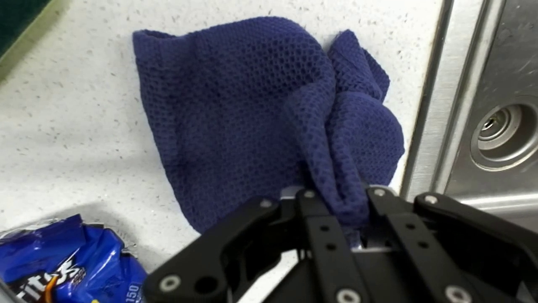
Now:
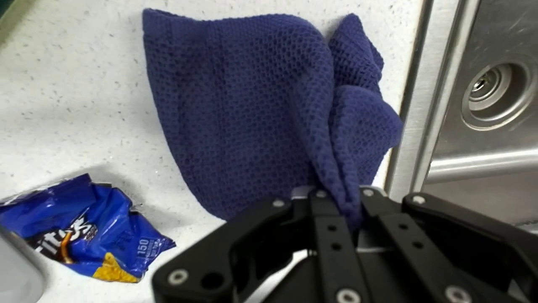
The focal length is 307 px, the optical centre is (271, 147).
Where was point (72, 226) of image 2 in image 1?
[59, 269]
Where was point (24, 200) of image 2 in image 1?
[11, 240]
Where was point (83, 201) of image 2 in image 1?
[72, 243]
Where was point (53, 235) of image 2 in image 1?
[37, 278]
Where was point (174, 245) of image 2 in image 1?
hidden
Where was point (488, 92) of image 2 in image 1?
[497, 131]
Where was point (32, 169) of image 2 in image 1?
[24, 206]
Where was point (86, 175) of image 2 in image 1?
[78, 215]
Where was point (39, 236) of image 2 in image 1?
[23, 281]
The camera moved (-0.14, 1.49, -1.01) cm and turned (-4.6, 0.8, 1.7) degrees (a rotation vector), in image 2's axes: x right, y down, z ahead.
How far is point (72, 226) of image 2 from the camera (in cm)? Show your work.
Same point in image 1: (59, 269)
Lens distortion: small
Without the rotation = (59, 269) rotated by (4.6, -0.8, -1.7) degrees = (62, 248)
Shift in y = 248 − 226 = 22 px
Pixels from centre = 248 − 147 = 101 px
Depth = (focal length × move down − pixels from centre × move ahead) / shift = (307 × 1.49 − 101 × (-1.01)) / 22 = (457.43 − (-102.01)) / 22 = 559.44 / 22 = 25.4 cm
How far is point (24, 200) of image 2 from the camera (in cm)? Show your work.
Same point in image 1: (11, 240)
Lens distortion: small
Without the rotation = (11, 240) rotated by (4.6, -0.8, -1.7) degrees = (12, 222)
Shift in y = 222 − 200 = 22 px
Pixels from centre = 222 − 147 = 75 px
Depth = (focal length × move down − pixels from centre × move ahead) / shift = (307 × 1.49 − 75 × (-1.01)) / 22 = (457.43 − (-75.75)) / 22 = 533.18 / 22 = 24.2 cm
